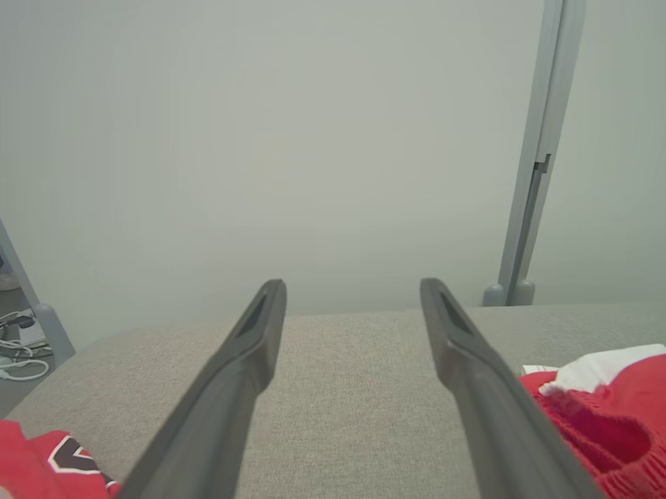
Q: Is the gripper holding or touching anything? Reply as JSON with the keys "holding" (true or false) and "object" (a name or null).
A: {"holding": false, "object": null}
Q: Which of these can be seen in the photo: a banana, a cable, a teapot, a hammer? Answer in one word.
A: Cable
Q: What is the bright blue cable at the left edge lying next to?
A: The cable there is white, not blue.
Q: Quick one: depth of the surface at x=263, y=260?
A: 0.688 m
